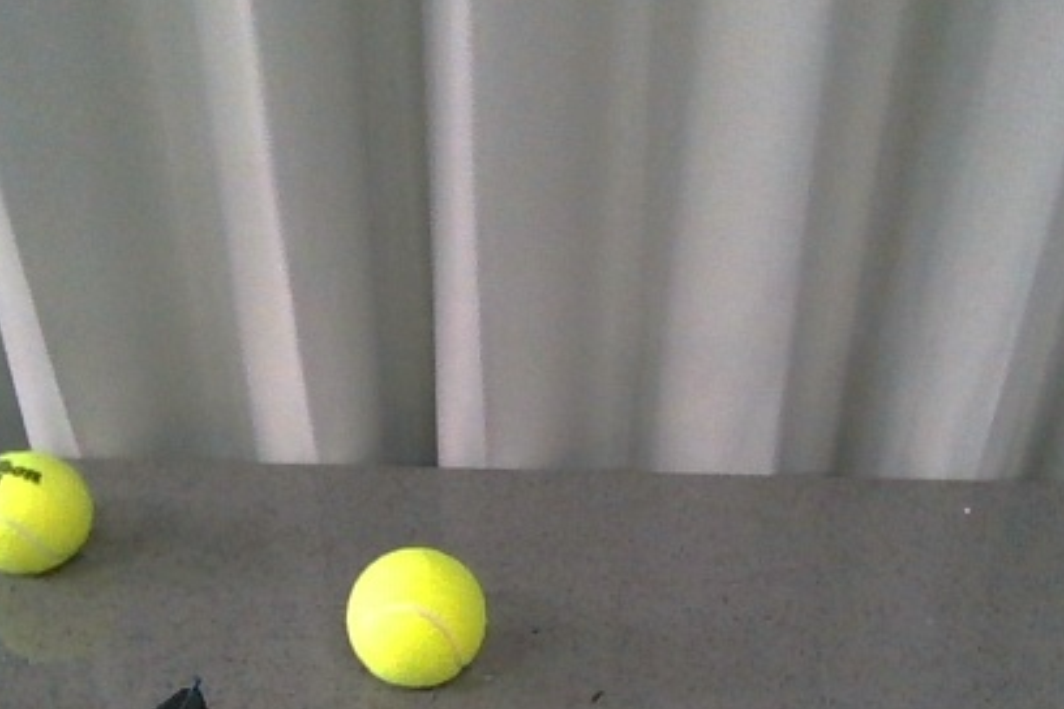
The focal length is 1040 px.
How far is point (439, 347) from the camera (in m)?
0.679
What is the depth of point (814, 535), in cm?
65.1
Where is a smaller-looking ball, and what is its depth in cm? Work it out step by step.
Pixel: (27, 504)
Opposite edges: (24, 452), (24, 574)
Apparent span = 574 - 452 = 122 px
Actual span ≈ 6.8 cm
Depth = focal length * actual span / apparent span = 1040 * 6.8 / 122 = 58.0 cm
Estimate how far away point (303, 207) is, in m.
0.622
